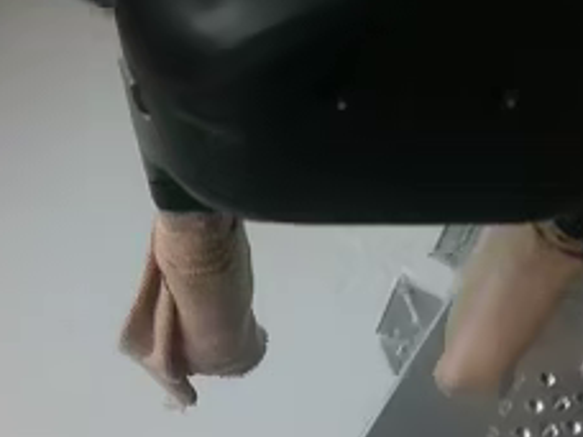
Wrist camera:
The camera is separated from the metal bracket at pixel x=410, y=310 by 432 millimeters.
